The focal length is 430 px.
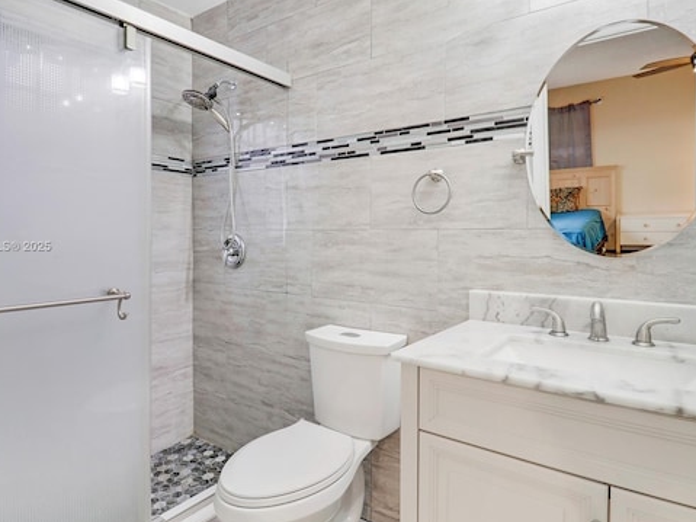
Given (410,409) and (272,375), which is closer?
(410,409)

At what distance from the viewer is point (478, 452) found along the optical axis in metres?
0.99

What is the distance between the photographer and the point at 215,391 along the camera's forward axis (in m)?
2.32

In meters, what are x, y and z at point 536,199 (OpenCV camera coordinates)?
(0.60, -0.20, 1.39)

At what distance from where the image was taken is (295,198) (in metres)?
1.95

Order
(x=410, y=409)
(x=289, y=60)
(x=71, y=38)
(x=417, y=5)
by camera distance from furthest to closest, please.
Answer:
(x=289, y=60) > (x=417, y=5) > (x=71, y=38) > (x=410, y=409)

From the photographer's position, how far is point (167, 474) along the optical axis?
204 cm

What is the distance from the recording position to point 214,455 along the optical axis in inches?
88.3

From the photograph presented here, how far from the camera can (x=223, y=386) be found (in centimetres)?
229

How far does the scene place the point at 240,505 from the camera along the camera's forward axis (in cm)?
122

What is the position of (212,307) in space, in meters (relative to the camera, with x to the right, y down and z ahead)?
(-0.74, 0.25, 2.31)

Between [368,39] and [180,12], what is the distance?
1280 mm

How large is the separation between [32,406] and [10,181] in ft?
2.24

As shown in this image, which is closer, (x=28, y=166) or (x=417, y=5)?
(x=28, y=166)

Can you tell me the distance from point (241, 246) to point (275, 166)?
0.44 m

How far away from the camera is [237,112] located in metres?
2.15

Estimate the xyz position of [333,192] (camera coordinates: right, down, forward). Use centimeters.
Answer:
(-7, -30, 183)

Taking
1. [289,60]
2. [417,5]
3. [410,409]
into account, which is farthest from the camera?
[289,60]

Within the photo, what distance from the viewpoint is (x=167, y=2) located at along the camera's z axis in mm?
2192

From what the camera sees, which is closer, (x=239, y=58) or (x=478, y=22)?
(x=478, y=22)

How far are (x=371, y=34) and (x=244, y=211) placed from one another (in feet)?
3.31

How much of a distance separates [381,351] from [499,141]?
82cm

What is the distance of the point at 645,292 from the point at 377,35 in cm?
129
